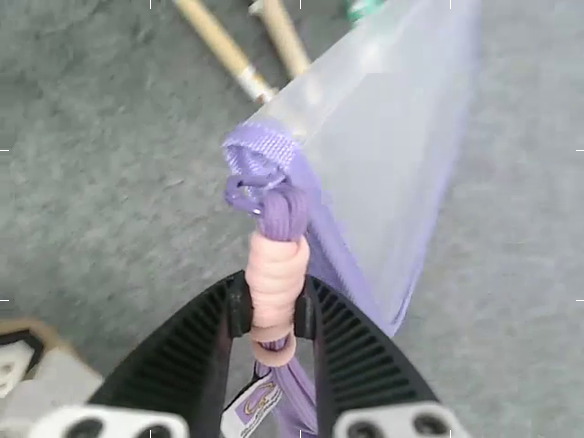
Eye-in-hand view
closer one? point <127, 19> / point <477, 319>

Pretty sure it's point <127, 19>.

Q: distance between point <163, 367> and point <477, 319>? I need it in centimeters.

The distance is about 32.9 cm.

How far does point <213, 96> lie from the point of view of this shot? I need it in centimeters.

I'd estimate 25.6 cm.

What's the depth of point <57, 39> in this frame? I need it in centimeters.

Somewhere near 22.2 cm.

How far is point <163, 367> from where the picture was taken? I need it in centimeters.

It's roughly 9.1 cm from the lens.

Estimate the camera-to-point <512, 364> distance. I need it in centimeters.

The depth is 37.4 cm.

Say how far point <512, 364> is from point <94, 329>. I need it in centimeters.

Close to 34.8 cm.

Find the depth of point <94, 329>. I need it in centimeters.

I'd say 23.7 cm.

